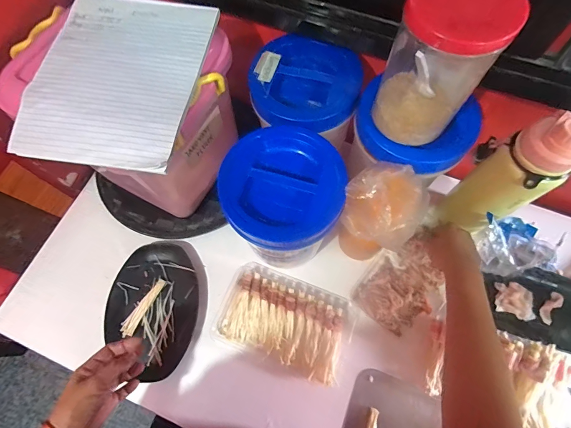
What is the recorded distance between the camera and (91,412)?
0.379 metres

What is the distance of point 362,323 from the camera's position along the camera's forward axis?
556mm

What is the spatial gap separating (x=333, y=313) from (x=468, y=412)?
0.248m

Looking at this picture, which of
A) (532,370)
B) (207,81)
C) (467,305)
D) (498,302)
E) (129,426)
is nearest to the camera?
(467,305)

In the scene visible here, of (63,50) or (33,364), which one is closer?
(63,50)

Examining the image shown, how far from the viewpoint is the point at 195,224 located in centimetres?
62.7

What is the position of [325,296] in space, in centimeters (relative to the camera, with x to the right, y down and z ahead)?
(7.2, 14.8, 58.6)

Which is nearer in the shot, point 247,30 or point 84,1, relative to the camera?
point 84,1

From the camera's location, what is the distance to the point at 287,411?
0.517 meters

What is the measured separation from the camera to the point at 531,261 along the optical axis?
53.8 cm

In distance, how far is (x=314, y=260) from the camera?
0.620 meters

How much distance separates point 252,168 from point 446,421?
1.174 feet

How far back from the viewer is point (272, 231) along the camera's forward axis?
0.409 m

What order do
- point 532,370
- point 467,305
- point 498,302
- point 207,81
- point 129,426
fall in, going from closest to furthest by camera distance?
1. point 467,305
2. point 207,81
3. point 532,370
4. point 498,302
5. point 129,426

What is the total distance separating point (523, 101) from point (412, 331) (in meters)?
0.399

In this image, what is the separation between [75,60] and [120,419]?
4.164 ft

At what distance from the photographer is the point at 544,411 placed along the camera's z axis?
0.505 meters

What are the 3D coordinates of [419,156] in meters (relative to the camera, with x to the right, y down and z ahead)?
(0.179, -0.077, 0.436)

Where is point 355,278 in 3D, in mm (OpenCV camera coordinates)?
(130, 120, 605)

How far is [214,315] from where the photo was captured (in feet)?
1.882

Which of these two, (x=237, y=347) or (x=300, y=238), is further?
(x=237, y=347)

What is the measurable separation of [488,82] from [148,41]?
0.493 metres

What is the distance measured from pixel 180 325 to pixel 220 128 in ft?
1.144
